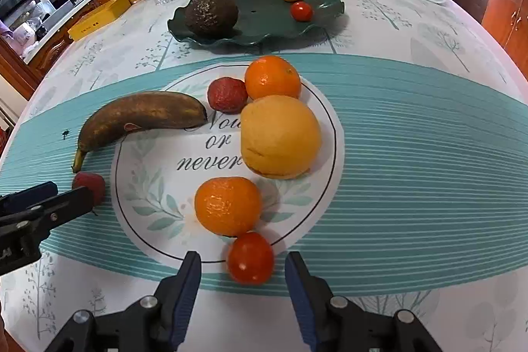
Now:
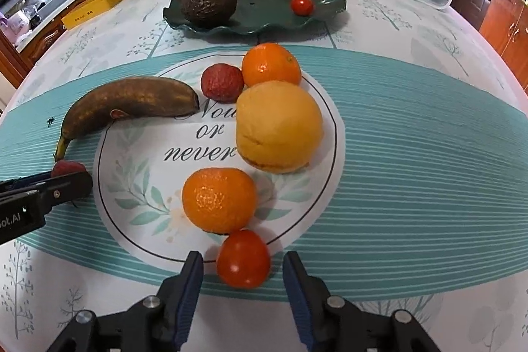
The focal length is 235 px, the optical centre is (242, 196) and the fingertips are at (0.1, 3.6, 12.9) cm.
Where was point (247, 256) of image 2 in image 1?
[253, 256]
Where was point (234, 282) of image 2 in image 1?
[242, 279]
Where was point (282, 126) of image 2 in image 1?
[281, 139]
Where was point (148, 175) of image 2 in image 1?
[163, 184]
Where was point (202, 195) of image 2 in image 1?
[211, 203]
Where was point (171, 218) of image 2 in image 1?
[184, 223]
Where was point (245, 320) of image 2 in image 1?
[253, 314]
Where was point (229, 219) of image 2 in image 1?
[236, 224]
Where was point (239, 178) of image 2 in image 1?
[244, 187]
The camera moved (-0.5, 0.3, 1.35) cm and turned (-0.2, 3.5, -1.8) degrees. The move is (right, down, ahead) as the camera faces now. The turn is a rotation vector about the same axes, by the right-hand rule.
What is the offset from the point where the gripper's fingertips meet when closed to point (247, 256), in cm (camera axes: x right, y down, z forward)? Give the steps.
In image 1: (253, 256)
Lens distortion: small
Corrected for the turn = (253, 256) rotated by (0.2, -3.5, 1.8) degrees = (237, 255)
Disparity in x = 237 − 247 = -10 px
Pixels from centre = 237 − 242 = -5 px
Depth = (focal length × move right − pixels from centre × move ahead) ÷ disparity = (235 × (-0.5) − (-5) × 1.35) ÷ (-10) = (-117.5 − (-6.75)) ÷ (-10) = -110.75 ÷ (-10) = 11.1 cm
Right of the camera = (x − centre x) × depth ÷ focal length = (247 − 242) × 11.1 ÷ 235 = 0.2 cm
Down from the camera = (y − centre y) × depth ÷ focal length = (256 − 196) × 11.1 ÷ 235 = 2.8 cm
Offset = (right, down, depth) − fingertips = (0.2, 2.8, 11.1) − (0.1, 3.6, 12.9) = (0.1, -0.8, -1.8) cm
Between the fingers? maybe
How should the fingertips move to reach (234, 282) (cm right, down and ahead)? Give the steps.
In image 1: (242, 279)
Lens distortion: small
Corrected for the turn = (242, 279) rotated by (0.2, -3.5, 1.8) degrees = (225, 278)
Disparity in x = 225 − 234 = -9 px, too small to triangulate
Depth by eye ≈ 11.1 cm
Right of the camera ≈ -0.4 cm
Down from the camera ≈ 4.3 cm
Offset = (right, down, depth) − fingertips = (-0.4, 4.3, 11.1) − (0.1, 3.6, 12.9) = (-0.5, 0.7, -1.8) cm
Between the fingers? yes
